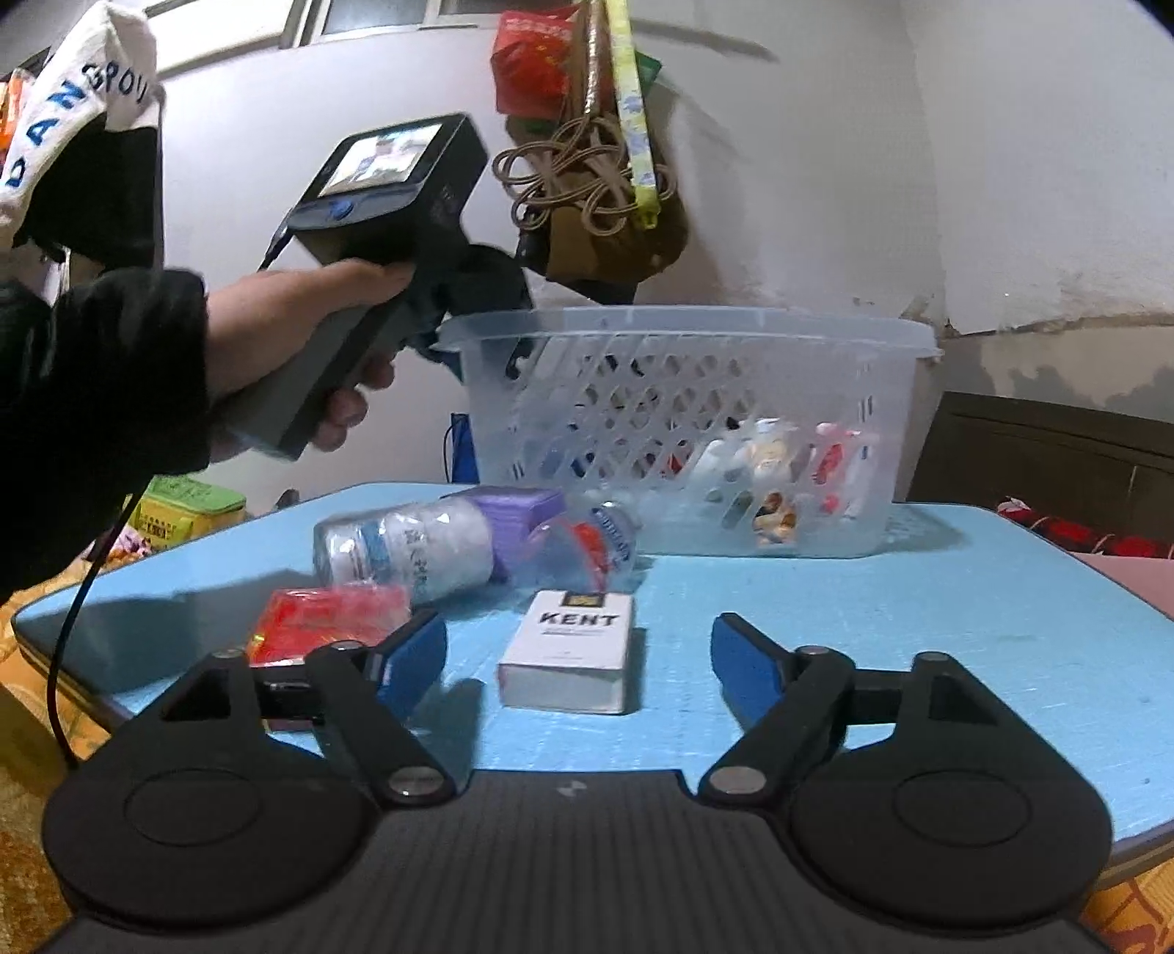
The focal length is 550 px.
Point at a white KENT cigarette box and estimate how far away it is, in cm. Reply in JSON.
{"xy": [564, 660], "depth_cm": 14.8}
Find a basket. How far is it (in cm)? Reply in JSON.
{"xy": [743, 432], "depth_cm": 26.6}
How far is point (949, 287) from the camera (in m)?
1.062
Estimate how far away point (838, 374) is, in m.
0.246
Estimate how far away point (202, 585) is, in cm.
23.3
